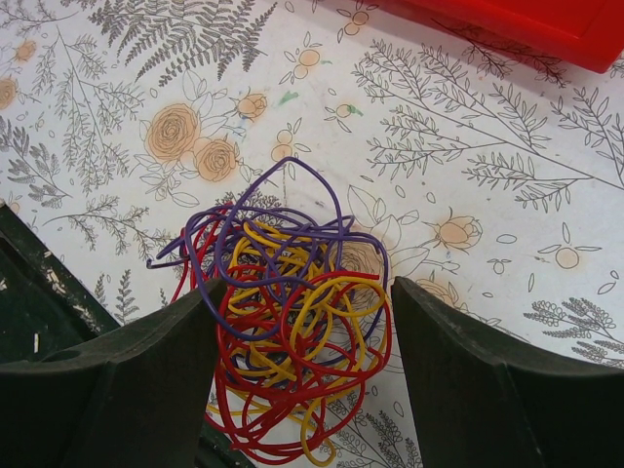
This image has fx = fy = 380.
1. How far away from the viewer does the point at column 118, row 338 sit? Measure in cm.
~8.6 cm
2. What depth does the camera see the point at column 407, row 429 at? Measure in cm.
~17.3 cm
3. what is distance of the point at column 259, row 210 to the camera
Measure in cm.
~21.2 cm
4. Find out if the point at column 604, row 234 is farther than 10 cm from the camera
yep
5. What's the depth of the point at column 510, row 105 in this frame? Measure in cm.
~18.7 cm
